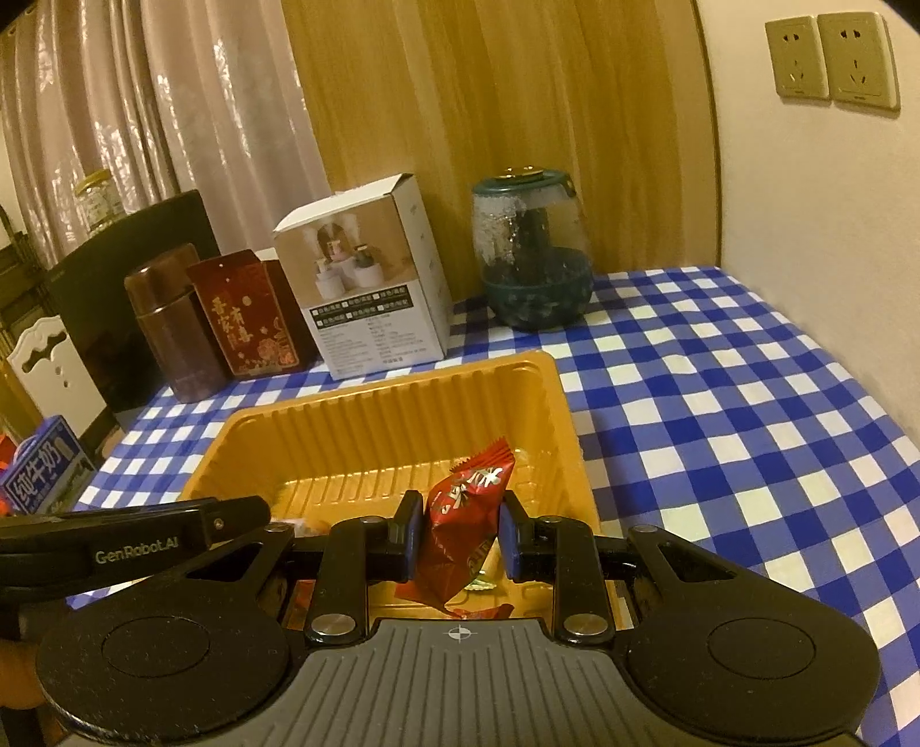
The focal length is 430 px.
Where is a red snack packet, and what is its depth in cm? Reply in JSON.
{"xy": [466, 506], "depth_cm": 12.9}
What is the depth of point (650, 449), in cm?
29.0
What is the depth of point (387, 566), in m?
0.092
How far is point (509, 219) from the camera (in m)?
0.387
